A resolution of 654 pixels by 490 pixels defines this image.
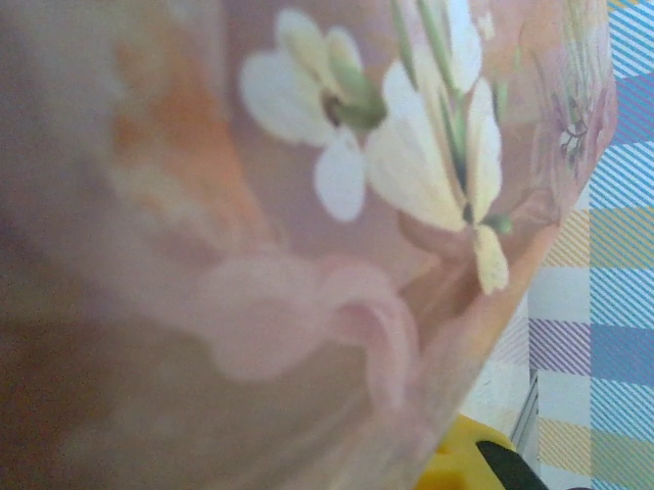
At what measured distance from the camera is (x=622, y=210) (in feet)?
1.85

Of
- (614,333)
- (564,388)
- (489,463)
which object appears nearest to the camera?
(489,463)

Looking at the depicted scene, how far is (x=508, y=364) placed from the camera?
507mm

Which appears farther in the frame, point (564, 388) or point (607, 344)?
point (564, 388)

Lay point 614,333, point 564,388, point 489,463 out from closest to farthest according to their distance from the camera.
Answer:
point 489,463, point 614,333, point 564,388

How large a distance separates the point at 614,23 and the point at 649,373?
49.2 cm

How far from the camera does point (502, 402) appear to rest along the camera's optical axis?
0.48 m

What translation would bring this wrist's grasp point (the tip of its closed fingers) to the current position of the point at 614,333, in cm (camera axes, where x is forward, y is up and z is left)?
(50.1, -9.5, -43.8)

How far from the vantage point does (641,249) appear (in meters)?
0.56

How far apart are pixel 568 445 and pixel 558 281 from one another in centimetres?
27.9

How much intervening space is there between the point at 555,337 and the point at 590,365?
62 millimetres

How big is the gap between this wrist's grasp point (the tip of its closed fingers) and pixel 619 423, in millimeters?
728

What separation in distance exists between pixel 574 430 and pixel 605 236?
0.32 m

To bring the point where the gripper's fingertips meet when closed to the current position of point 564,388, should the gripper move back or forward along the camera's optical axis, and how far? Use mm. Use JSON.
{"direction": "forward", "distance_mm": 554}

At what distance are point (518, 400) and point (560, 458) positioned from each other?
22.2cm

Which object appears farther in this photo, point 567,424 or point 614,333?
point 567,424

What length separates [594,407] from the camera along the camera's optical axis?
625 millimetres

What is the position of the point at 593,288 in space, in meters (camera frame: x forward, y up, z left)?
(0.601, -0.064, -0.412)

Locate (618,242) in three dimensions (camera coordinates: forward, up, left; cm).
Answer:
(57.3, 0.6, -42.9)

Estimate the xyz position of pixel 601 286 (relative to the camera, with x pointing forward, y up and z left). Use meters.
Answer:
(0.594, -0.060, -0.419)

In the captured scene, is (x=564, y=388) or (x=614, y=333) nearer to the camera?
(x=614, y=333)

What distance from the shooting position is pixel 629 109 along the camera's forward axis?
54.0 cm

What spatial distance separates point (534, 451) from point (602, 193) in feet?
1.43

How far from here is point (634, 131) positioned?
54.2cm

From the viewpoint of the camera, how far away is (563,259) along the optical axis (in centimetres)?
61.8

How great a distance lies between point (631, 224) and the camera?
56.1 cm
